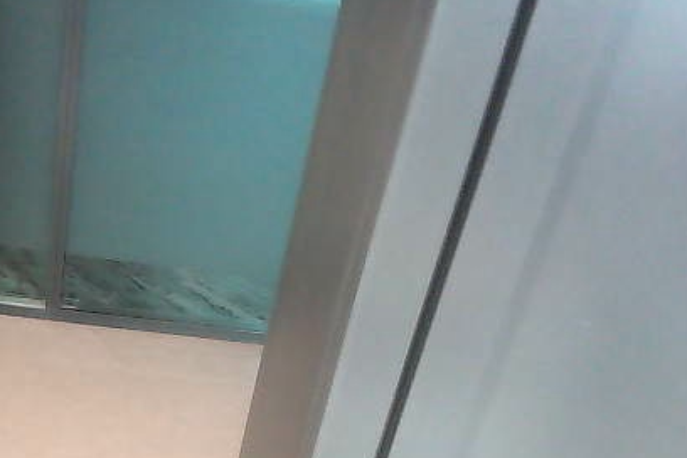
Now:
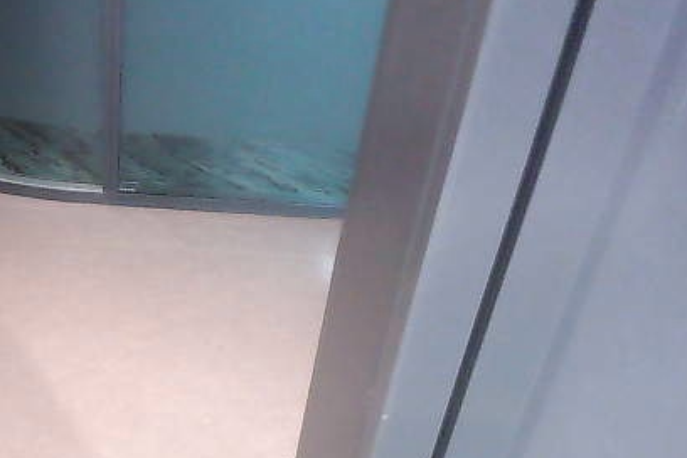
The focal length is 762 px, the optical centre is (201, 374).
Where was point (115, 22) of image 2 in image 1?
[66, 154]
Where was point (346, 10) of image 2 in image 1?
[281, 159]
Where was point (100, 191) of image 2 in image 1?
[42, 306]
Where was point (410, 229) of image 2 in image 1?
out of view
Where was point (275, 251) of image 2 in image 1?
[208, 375]
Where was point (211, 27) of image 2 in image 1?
[156, 165]
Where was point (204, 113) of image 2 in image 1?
[147, 240]
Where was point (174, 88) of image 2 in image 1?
[119, 216]
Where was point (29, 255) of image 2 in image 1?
out of view
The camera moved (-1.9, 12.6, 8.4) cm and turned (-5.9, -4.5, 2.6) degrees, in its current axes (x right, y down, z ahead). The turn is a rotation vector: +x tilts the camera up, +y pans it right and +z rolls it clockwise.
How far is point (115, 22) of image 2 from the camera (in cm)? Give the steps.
Same point in image 1: (66, 154)
Lens distortion: small
Corrected for the turn = (66, 154) rotated by (5.9, 4.5, -2.6) degrees = (112, 74)
Disparity in y = 74 − 22 = 52 px
Pixels from centre = 74 − 374 = -300 px
Depth = (focal length × move down − pixels from centre × move ahead) / disparity = (762 × 12.6 − (-300) × 8.4) / 52 = (9601.2 − (-2520)) / 52 = 12121.2 / 52 = 233.1 cm
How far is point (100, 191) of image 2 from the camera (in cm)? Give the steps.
Same point in image 1: (42, 306)
Lens distortion: small
Corrected for the turn = (42, 306) rotated by (5.9, 4.5, -2.6) degrees = (97, 233)
Disparity in y = 233 − 191 = 42 px
Pixels from centre = 233 − 374 = -141 px
Depth = (focal length × move down − pixels from centre × move ahead) / disparity = (762 × 12.6 − (-141) × 8.4) / 42 = (9601.2 − (-1184.4)) / 42 = 10785.6 / 42 = 256.8 cm
